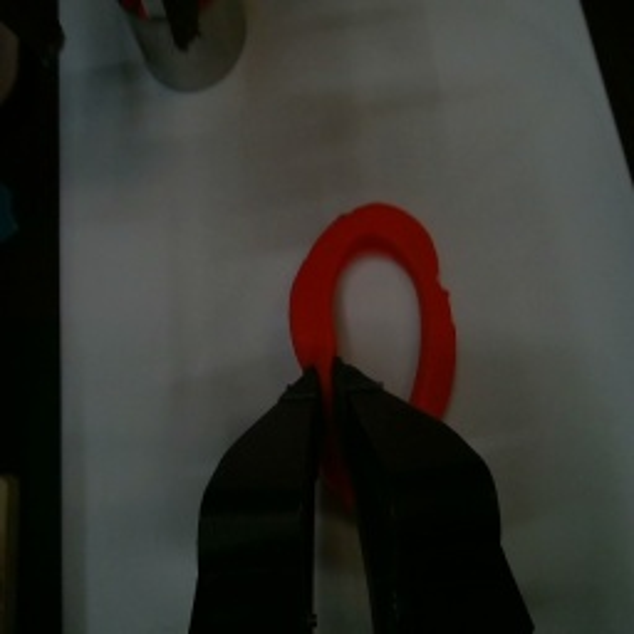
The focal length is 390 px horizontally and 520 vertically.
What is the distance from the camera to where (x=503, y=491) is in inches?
6.02

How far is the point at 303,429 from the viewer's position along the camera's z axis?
0.096 meters

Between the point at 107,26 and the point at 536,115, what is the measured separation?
0.736ft

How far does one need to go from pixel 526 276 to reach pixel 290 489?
0.148m

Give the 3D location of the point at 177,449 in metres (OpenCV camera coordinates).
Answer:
(-0.059, 0.039, 0.159)

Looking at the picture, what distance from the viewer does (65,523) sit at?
0.154 meters

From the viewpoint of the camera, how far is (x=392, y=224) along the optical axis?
16.4cm

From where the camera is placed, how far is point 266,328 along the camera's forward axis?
0.170 m

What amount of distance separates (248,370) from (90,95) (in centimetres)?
13.7

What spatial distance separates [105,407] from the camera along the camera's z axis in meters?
0.165

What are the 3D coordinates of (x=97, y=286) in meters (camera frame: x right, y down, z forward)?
(-0.102, -0.013, 0.177)

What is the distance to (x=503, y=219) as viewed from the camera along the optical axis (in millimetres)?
182

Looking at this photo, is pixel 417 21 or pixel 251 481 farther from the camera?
pixel 417 21

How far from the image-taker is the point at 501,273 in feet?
0.578

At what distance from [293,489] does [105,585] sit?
122mm

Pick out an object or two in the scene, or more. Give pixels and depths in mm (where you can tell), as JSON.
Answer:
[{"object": "red dough ring", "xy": [375, 224]}, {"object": "white cutting board", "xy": [149, 298], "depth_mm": 176}]

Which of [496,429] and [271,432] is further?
[496,429]
